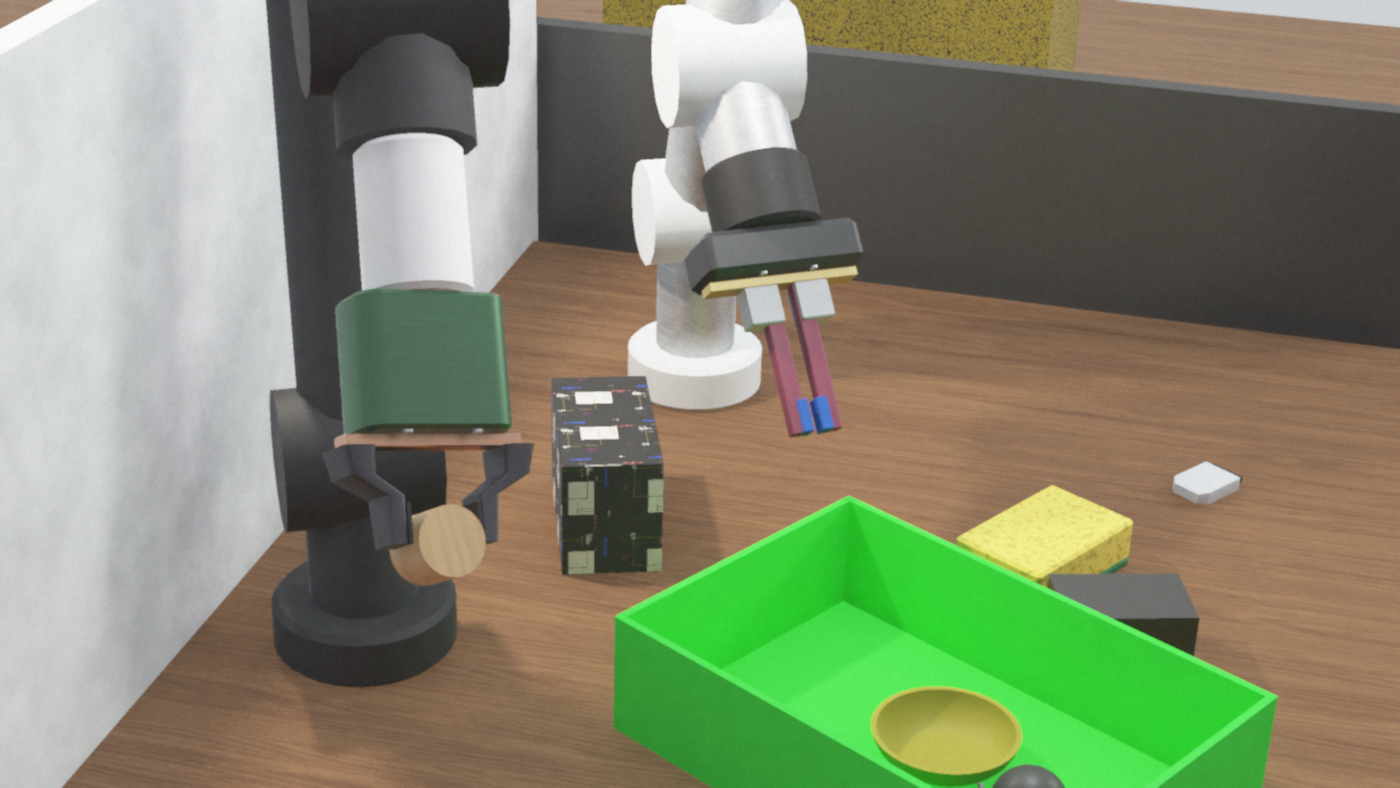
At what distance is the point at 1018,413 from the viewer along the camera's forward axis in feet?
5.34

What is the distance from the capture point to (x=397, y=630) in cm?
127.9

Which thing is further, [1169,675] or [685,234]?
[685,234]

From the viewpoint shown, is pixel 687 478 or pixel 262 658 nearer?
pixel 262 658

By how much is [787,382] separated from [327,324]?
0.29m

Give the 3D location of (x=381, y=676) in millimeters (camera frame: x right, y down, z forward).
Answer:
(-185, 165, 1282)

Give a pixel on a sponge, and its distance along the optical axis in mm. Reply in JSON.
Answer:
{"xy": [1052, 537], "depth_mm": 1396}

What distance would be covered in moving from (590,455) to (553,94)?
0.57m

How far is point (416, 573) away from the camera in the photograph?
3.189 feet

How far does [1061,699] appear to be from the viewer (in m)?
1.27

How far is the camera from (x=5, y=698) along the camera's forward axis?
1.12 metres

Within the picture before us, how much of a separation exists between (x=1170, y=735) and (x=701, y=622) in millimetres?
272

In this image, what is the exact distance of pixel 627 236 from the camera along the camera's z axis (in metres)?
1.91

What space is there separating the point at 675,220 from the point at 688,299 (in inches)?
2.70

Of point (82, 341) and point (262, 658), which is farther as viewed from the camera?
point (262, 658)

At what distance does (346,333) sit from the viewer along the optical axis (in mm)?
976

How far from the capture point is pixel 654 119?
1.85 metres

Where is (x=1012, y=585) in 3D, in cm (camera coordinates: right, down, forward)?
(18.1, 11.1, 127.4)

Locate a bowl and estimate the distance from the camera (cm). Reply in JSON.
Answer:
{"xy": [946, 735], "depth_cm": 124.2}
